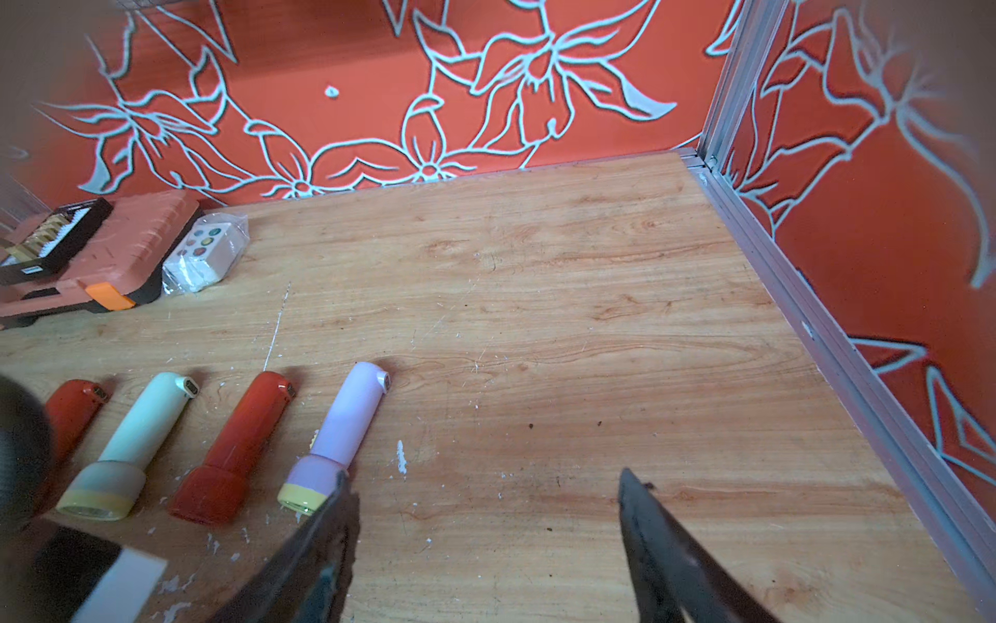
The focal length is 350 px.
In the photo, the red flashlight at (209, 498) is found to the left of the gripper.
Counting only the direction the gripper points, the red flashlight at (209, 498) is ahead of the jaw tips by 116 mm.
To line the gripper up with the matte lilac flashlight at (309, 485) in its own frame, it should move 134 mm to the left and 141 mm down.
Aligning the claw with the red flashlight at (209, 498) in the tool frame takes 220 mm to the left and 162 mm down.
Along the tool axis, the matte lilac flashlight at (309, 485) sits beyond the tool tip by 112 mm.
